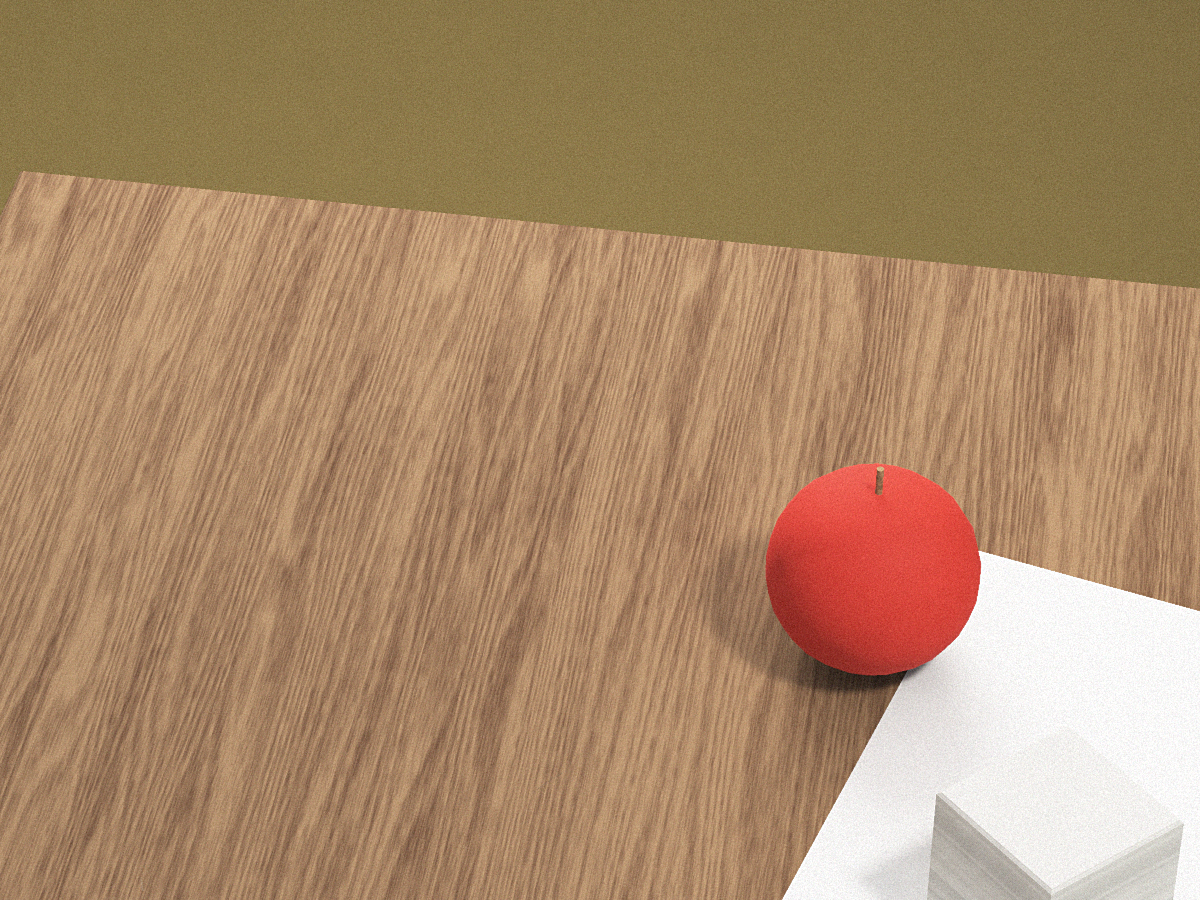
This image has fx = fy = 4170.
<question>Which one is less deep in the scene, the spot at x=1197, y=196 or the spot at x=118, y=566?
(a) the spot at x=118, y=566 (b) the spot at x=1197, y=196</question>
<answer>a</answer>
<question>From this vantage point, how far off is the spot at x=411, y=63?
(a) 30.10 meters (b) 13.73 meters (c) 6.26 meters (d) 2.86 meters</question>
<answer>d</answer>
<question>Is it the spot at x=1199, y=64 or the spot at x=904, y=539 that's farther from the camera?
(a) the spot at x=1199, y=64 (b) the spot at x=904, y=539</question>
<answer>a</answer>
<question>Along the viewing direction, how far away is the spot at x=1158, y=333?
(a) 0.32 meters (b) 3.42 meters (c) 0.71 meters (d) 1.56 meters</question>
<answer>d</answer>
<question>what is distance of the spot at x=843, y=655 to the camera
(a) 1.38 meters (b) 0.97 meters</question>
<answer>a</answer>
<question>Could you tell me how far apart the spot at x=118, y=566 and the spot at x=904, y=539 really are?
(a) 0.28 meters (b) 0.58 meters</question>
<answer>a</answer>
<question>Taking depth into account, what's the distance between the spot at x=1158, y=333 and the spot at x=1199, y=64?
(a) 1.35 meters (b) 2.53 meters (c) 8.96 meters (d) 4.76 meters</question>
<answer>a</answer>
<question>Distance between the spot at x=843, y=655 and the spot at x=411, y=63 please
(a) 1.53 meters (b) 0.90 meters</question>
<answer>a</answer>
